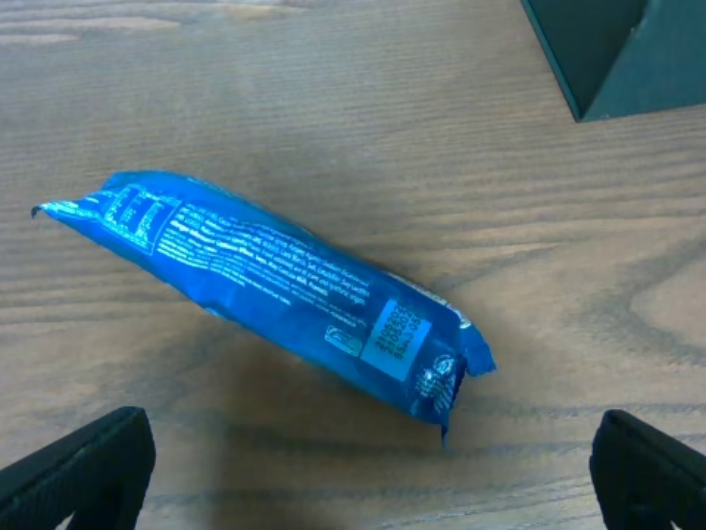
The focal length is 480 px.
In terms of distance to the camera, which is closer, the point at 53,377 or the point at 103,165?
the point at 53,377

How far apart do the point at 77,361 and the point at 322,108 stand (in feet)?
0.551

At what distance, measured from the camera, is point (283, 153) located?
244 mm

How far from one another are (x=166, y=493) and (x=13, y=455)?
0.064 m

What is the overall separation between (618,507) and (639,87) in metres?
0.212

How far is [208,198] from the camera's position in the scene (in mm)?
189

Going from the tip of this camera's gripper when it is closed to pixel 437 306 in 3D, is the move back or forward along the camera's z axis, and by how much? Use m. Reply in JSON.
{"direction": "forward", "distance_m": 0.072}

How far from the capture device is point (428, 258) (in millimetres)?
218

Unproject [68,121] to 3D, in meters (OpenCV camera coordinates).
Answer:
(-0.151, -0.076, 0.256)

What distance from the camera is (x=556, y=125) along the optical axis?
0.810 feet

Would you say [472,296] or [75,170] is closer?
[472,296]

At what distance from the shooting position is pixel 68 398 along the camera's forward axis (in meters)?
0.197

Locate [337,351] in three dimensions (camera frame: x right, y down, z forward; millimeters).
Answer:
(-5, 30, 169)

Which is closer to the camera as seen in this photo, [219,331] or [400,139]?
[219,331]

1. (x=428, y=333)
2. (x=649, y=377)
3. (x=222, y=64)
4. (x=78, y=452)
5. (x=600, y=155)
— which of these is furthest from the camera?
(x=222, y=64)

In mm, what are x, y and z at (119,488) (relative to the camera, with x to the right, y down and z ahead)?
(-43, 41, 89)

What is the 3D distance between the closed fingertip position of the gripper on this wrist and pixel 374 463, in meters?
0.098

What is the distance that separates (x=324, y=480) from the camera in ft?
0.595

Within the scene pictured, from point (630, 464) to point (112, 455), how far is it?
0.091 meters

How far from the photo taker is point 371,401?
0.633ft

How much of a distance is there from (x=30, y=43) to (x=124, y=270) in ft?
0.549

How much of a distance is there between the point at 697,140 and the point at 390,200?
0.542 feet

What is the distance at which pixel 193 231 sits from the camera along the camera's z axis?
7.20 inches

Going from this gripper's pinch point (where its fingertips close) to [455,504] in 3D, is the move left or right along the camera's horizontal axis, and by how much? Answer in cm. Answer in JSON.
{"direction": "right", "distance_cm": 3.6}

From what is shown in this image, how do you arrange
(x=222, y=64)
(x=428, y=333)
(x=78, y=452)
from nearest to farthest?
(x=78, y=452) < (x=428, y=333) < (x=222, y=64)

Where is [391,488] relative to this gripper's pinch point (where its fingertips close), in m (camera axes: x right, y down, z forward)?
(0.013, 0.050, 0.084)

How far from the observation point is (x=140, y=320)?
21.0cm
